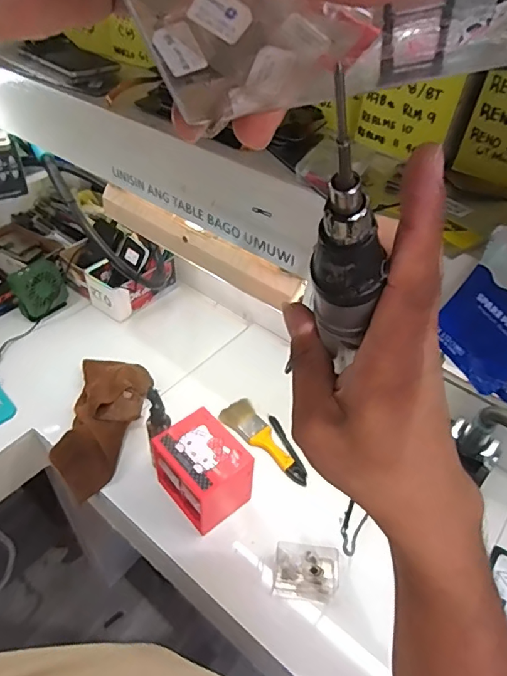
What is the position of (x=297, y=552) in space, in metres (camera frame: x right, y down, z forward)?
(0.064, 0.314, 0.702)

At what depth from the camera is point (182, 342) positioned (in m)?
1.062

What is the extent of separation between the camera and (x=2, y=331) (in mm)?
1000

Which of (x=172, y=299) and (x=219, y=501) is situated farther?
(x=172, y=299)

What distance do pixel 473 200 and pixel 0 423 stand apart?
0.816m

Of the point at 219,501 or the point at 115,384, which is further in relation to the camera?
the point at 115,384

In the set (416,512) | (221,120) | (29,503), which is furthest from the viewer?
(29,503)

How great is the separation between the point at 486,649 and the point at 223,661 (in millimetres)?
1228

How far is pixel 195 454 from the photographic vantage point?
691mm

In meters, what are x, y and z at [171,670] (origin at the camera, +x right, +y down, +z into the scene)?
(-0.065, 0.265, 0.383)

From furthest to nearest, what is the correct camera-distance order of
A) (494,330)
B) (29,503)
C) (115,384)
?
1. (29,503)
2. (115,384)
3. (494,330)

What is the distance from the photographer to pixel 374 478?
0.220 m

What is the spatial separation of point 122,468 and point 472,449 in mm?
554

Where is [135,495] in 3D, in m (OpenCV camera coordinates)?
(-0.187, 0.250, 0.762)

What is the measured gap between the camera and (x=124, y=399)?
827 millimetres

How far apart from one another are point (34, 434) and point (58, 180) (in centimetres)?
44.4

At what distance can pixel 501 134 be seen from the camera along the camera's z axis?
1.364 ft

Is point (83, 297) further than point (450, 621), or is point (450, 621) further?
point (83, 297)

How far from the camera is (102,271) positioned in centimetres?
105.7

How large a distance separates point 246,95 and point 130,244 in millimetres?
955

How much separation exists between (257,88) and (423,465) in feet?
0.581

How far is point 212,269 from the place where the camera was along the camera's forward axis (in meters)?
0.545

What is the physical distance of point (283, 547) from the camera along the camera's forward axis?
0.709 m
